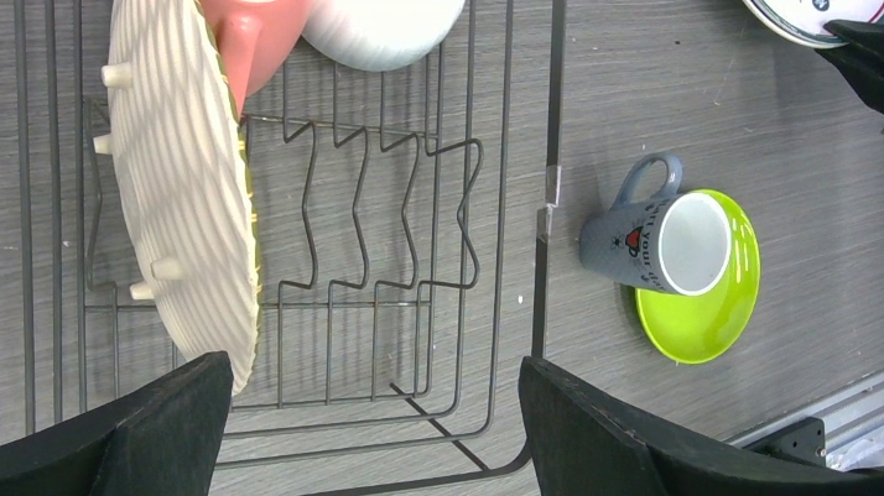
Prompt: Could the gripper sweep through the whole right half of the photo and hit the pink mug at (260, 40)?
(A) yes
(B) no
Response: B

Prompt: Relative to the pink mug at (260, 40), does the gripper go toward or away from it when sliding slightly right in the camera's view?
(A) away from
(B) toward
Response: A

